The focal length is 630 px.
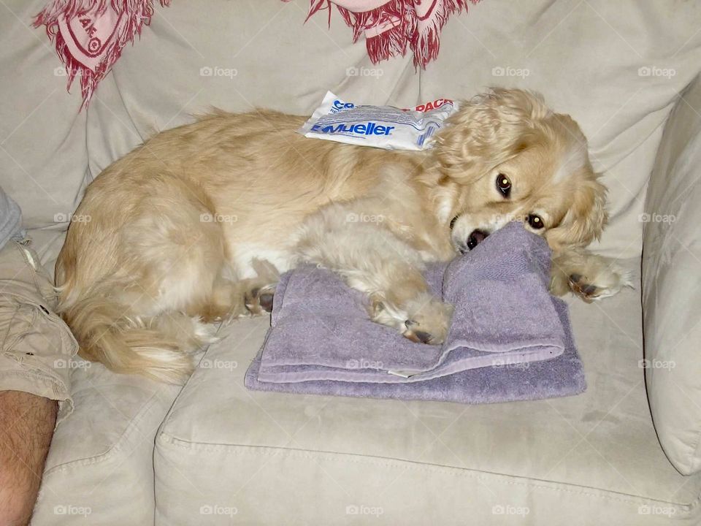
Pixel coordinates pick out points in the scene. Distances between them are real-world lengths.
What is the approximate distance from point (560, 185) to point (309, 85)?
114 centimetres

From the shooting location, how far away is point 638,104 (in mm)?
2396

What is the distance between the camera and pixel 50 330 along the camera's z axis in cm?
218

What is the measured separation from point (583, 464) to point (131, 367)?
1450 mm

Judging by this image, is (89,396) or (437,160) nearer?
(89,396)

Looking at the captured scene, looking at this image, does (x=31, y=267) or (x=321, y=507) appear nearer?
(x=321, y=507)

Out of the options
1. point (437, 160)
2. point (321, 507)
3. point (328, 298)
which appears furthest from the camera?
point (437, 160)

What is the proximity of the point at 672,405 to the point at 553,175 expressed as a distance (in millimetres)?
995

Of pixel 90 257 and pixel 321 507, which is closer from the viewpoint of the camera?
pixel 321 507

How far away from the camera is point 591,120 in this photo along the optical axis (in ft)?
8.07

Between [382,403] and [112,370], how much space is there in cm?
95

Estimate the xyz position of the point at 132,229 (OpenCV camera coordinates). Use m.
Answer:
(-0.84, -0.13, 2.41)

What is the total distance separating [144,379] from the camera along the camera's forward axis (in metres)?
2.13

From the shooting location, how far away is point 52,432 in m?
2.02

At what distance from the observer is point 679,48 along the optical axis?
2.32 meters

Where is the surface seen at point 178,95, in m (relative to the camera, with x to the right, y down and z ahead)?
(-0.76, -0.74, 2.76)

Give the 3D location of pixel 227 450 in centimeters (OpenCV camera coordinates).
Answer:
(-36, 54, 182)

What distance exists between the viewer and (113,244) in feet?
7.96

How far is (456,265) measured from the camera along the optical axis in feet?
7.17

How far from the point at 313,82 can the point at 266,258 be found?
2.58ft

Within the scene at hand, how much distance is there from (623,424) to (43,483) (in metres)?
1.71

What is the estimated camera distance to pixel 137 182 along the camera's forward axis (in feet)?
8.29

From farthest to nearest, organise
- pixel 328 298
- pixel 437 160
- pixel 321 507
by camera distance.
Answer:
1. pixel 437 160
2. pixel 328 298
3. pixel 321 507
